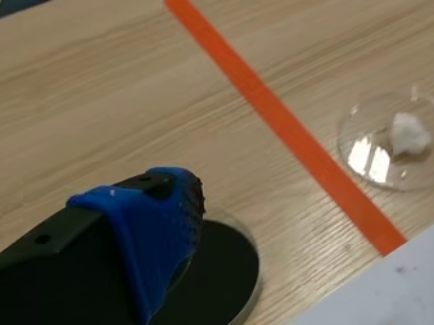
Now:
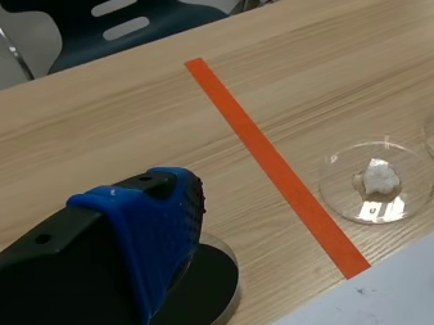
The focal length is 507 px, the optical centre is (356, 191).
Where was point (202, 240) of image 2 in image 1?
[208, 219]
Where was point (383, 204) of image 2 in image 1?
[414, 167]
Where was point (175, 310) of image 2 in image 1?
[188, 302]
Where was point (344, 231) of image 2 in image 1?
[373, 200]
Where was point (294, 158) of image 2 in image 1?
[306, 114]
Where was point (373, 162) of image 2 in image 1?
[398, 117]
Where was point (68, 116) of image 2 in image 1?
[32, 68]
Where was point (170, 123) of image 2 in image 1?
[155, 75]
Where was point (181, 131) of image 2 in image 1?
[170, 84]
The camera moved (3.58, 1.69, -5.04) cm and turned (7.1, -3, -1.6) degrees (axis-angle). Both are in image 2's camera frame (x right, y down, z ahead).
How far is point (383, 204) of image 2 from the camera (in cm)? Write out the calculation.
Same point in image 1: (414, 167)
Lens distortion: small
With the camera's turn undone = (414, 167) rotated by (-7.1, 3, 1.6) degrees = (441, 232)
Parallax in x = 441 - 383 = 58 px
Pixels from centre = 441 - 356 = 85 px
Depth = (focal length * move right - pixels from centre * move ahead) / parallax = (507 * 3.58 - 85 * (-5.04)) / 58 = (1815.06 - (-428.4)) / 58 = 2243.46 / 58 = 38.7 cm
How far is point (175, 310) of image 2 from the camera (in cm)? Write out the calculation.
Same point in image 1: (188, 302)
Lens distortion: small
With the camera's turn undone = (188, 302) rotated by (-7.1, 3, 1.6) degrees = (208, 363)
Parallax in y = 363 - 310 = 53 px
Pixels from centre = 363 - 191 = 172 px
Depth = (focal length * move down - pixels from centre * move ahead) / parallax = (507 * 1.69 - 172 * (-5.04)) / 53 = (856.83 - (-866.88)) / 53 = 1723.71 / 53 = 32.5 cm
